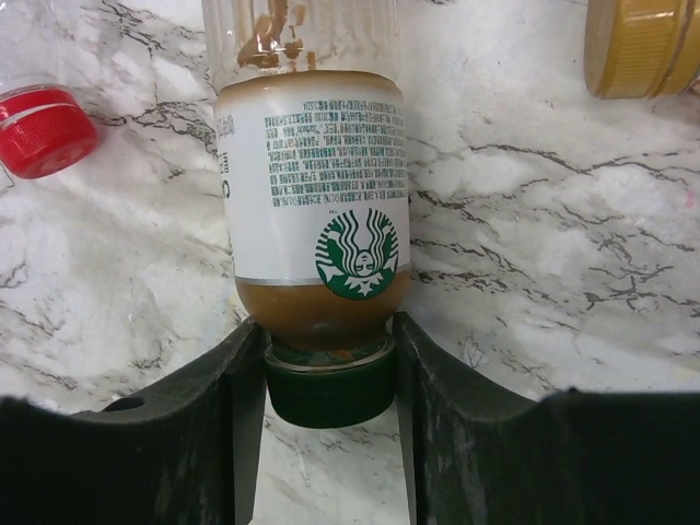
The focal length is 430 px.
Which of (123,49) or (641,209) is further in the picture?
(123,49)

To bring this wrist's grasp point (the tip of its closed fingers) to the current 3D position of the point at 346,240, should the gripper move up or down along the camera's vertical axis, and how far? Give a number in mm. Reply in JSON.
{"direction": "up", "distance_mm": 26}

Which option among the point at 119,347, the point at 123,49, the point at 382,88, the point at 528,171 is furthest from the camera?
the point at 119,347

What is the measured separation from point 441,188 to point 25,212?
7.15 inches

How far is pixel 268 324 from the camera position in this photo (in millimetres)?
116

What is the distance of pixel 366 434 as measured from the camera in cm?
16.8

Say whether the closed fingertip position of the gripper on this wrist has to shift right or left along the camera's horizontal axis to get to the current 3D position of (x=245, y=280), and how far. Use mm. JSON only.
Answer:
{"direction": "left", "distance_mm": 23}

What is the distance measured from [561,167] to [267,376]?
0.110m

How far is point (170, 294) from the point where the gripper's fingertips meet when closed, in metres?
0.077

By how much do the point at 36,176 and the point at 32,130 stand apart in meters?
0.021

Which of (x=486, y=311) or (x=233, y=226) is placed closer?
(x=233, y=226)

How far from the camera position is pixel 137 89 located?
165mm

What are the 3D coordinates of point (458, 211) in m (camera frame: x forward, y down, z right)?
(0.144, -0.018, 0.035)

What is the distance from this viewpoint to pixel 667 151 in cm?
12.6

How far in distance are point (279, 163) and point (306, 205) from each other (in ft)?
0.040

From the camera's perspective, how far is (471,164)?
14.0 centimetres

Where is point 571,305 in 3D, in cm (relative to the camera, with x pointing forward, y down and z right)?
(14.1, 1.3, 7.2)

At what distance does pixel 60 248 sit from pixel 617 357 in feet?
0.739

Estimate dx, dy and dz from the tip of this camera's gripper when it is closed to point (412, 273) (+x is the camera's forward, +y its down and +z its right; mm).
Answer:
(3, -17, 27)

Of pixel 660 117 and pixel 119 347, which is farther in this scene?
pixel 119 347

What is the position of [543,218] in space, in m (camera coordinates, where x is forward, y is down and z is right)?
(0.138, -0.015, 0.061)

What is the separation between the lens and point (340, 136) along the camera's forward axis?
0.345 ft

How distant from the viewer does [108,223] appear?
179mm

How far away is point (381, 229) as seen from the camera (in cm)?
11.3

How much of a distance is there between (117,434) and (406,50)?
0.441ft

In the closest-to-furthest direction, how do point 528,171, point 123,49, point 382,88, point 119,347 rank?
point 382,88, point 528,171, point 123,49, point 119,347

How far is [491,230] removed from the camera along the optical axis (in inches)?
5.61
